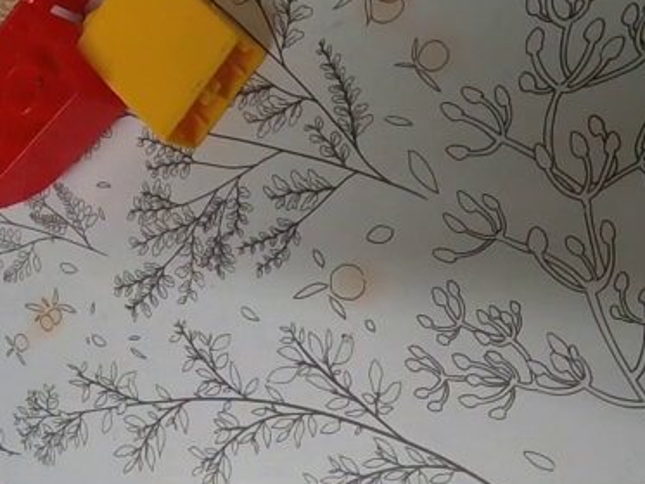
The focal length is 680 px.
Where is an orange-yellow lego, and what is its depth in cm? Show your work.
Pixel: (161, 44)
Edge pixels: (105, 1), (227, 106)
Apparent span = √((227 − 105)² + (106 − 1)²) = 161 px
Actual span ≈ 4.0 cm
Depth = focal length × actual span ÷ apparent span = 680 × 4.0 ÷ 161 = 16.9 cm
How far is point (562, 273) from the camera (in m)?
0.143
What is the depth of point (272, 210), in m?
0.171
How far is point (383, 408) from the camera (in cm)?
16.3
